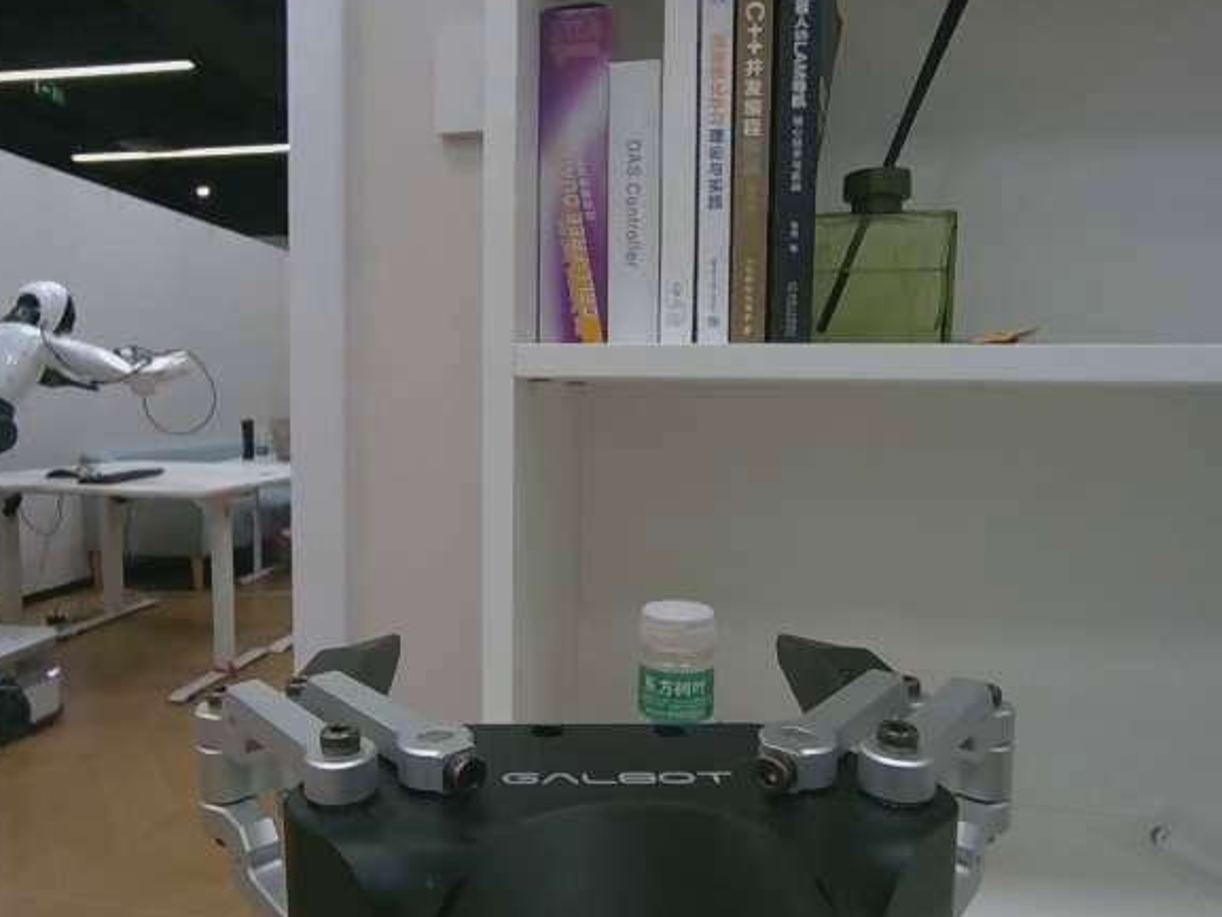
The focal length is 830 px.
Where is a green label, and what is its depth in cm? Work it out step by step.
Position in the image: (674, 697)
Opposite edges: (637, 693), (711, 698)
Apparent size = √((711 - 637)² + (698 - 693)²) = 74 px
Real size ≈ 3.9 cm
Depth = focal length × real size / apparent size = 830 × 3.9 / 74 = 43.7 cm
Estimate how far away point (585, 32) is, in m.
0.491
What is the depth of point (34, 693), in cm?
252.4
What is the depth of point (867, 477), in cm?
64.7
